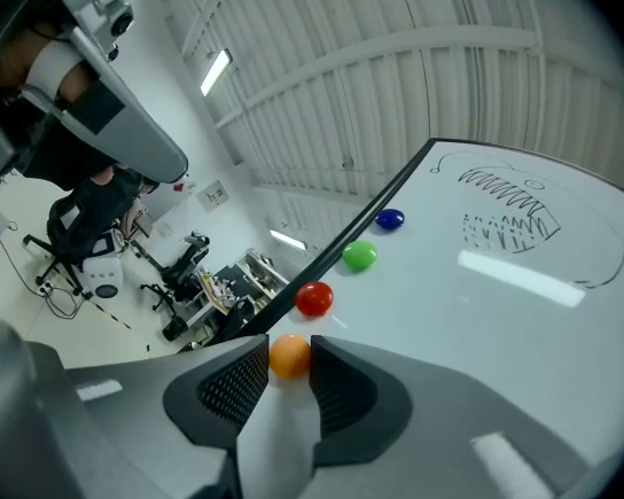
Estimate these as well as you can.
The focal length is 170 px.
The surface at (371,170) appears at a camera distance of 1.76 m.
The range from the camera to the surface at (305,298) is 0.13 m.
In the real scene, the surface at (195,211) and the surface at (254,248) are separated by 1.44 m, point to point.
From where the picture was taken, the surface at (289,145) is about 2.27 m away.
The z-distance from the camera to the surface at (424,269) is 0.13 m.
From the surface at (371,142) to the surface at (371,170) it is 0.30 m.
